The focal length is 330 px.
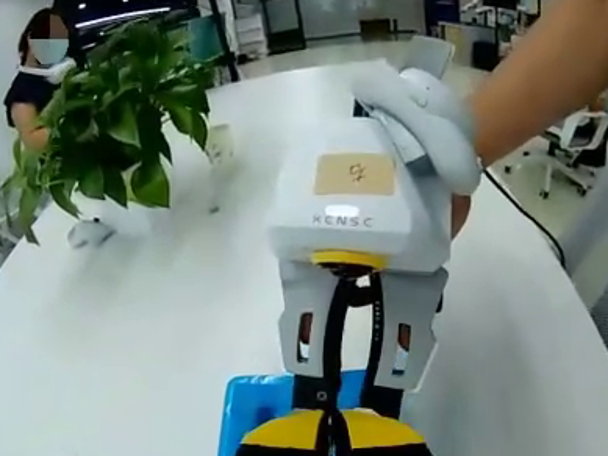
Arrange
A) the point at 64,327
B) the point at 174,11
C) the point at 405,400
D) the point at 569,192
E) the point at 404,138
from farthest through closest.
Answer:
the point at 174,11, the point at 569,192, the point at 64,327, the point at 405,400, the point at 404,138

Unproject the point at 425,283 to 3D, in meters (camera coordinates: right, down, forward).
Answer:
(0.059, 0.026, 0.150)

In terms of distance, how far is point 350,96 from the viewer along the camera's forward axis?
0.962m

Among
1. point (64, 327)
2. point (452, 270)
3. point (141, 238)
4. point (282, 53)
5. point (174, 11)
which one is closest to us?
point (452, 270)

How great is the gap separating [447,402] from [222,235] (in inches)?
14.93

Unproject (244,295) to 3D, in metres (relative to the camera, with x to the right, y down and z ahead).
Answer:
(-0.071, 0.079, 0.381)

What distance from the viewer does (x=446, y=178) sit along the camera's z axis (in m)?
0.106

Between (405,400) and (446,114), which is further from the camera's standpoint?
(405,400)

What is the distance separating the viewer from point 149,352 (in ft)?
1.098

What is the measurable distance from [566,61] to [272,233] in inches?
8.57

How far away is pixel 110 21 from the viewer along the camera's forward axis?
4342mm

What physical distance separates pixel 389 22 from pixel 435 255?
7.013 metres

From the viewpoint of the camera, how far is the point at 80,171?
0.369m

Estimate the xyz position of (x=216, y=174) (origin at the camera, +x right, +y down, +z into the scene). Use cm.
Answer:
(-18.2, -11.4, 66.6)

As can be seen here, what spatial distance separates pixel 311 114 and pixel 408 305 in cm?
78.9

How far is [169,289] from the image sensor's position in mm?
413

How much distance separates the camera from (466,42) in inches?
157.69

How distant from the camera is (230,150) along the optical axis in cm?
67.2

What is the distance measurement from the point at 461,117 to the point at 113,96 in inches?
16.45

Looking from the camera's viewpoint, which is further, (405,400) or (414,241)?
(405,400)

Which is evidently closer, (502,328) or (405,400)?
(405,400)

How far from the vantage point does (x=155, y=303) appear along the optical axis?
1.301ft

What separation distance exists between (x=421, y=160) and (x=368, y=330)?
24.2 cm
